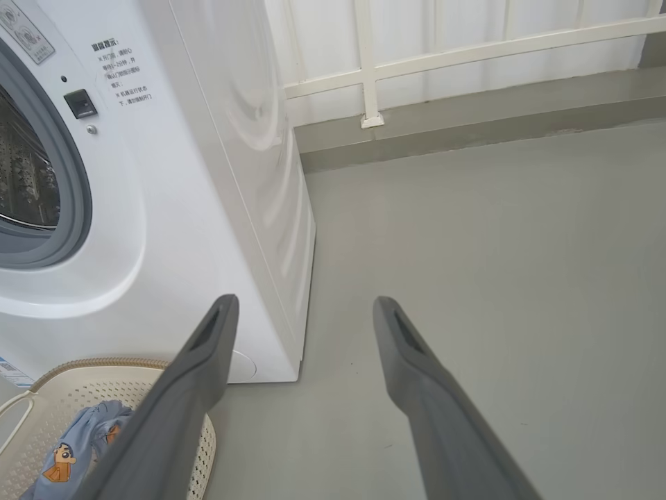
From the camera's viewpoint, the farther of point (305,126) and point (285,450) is point (305,126).
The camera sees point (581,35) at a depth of 946 mm.
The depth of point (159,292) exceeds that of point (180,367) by 334 mm.
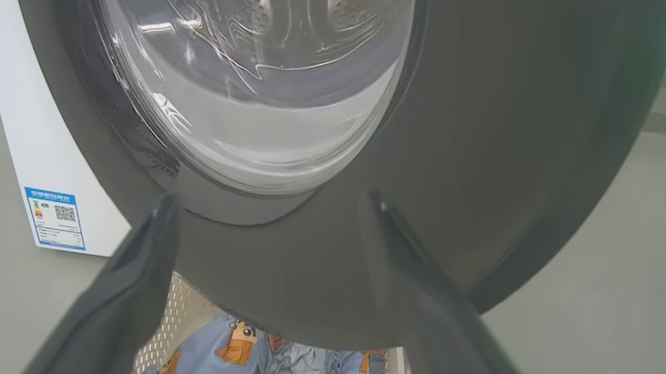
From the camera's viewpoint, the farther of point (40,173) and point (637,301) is point (637,301).
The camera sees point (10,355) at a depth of 512 mm.
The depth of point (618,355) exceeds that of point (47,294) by 144 mm.
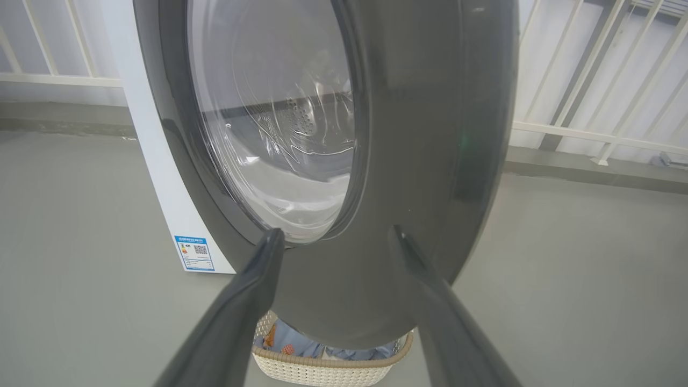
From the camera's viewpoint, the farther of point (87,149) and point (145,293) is point (87,149).
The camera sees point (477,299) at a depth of 663 mm.
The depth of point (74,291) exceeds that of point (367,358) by 119 mm.
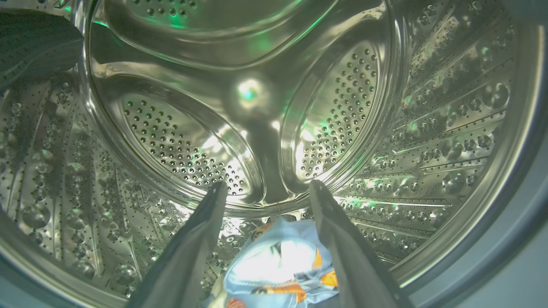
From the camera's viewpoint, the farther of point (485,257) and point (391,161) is point (391,161).
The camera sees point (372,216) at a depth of 337 mm.
